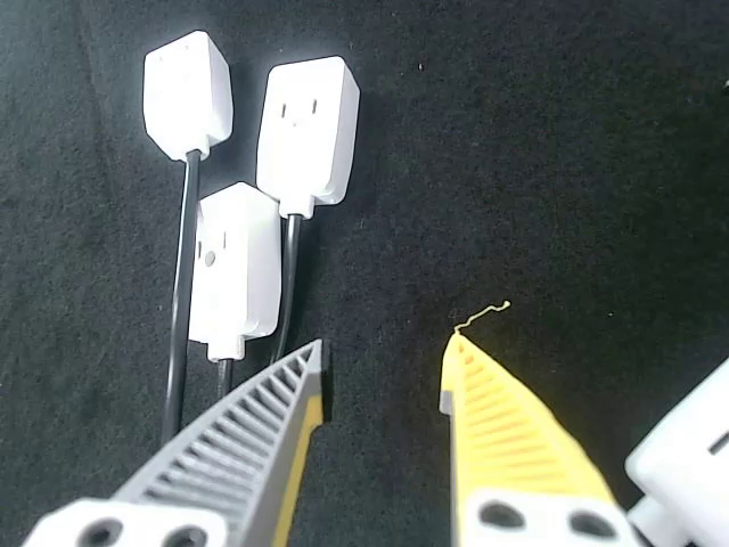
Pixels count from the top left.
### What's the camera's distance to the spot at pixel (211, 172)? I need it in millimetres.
203

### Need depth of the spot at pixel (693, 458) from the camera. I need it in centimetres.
11.3

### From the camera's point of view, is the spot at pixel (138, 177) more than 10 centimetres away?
Yes.

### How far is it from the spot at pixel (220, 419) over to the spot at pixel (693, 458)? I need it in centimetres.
10.1

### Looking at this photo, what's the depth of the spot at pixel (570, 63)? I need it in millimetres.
171

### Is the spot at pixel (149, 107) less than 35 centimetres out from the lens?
Yes.

